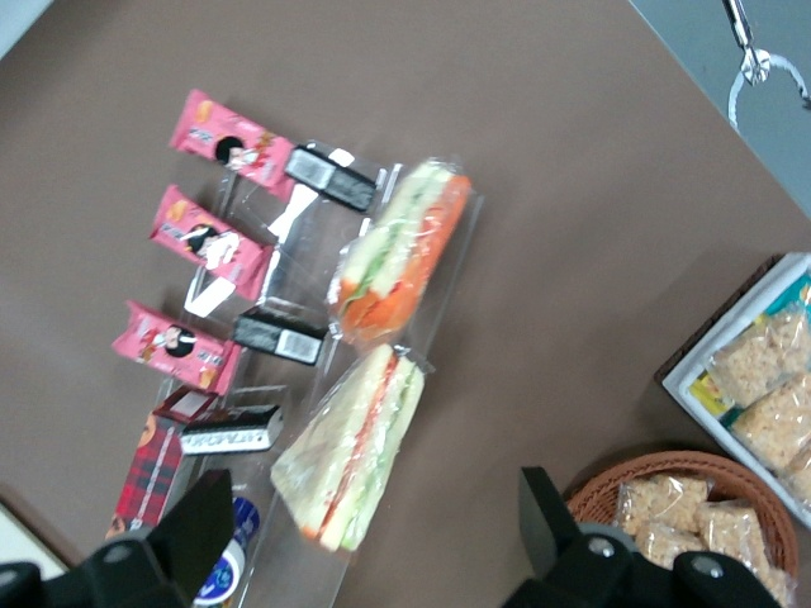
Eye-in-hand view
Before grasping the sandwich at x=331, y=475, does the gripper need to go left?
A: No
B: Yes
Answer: B: Yes
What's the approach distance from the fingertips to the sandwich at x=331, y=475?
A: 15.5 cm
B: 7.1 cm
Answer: A: 15.5 cm
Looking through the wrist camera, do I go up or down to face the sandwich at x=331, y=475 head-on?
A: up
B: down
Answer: B: down
